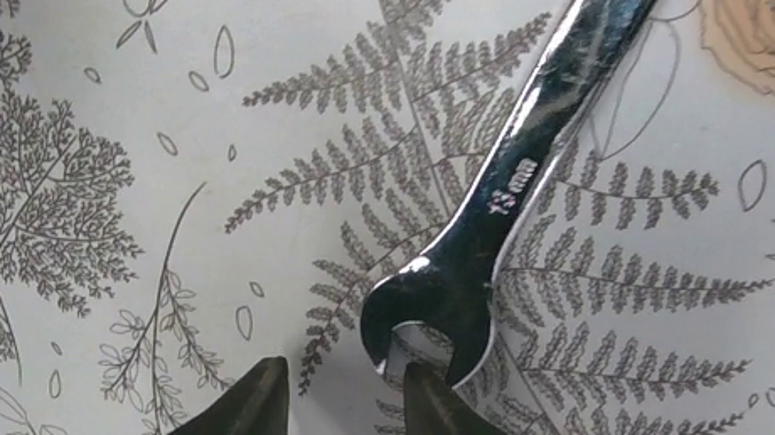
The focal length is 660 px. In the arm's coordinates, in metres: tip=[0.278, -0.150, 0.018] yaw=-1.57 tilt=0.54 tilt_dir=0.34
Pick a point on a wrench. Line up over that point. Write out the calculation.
Wrench: at (550, 105)
Spot straight below the gripper: (350, 366)
Error right in the image ≈ 0.039 m
Error up in the image ≈ 0.059 m
Image right, in the arm's axes = (cos(yaw), sin(yaw)) = (cos(-1.57), sin(-1.57)) = (0.001, -1.000)
Image up, in the arm's axes = (-sin(yaw), cos(yaw)) = (1.000, 0.001)
Move = error right * image right + error up * image up = 0.039 * (0.001, -1.000) + 0.059 * (1.000, 0.001) = (0.059, -0.039) m
Target = tip + move = (0.278, -0.150) + (0.059, -0.039) = (0.337, -0.189) m
Distance to move = sqrt(0.059^2 + (-0.039)^2) = 0.071 m
Lined up before moving (within 0.02 m)? 0.071 >= 0.02, so no
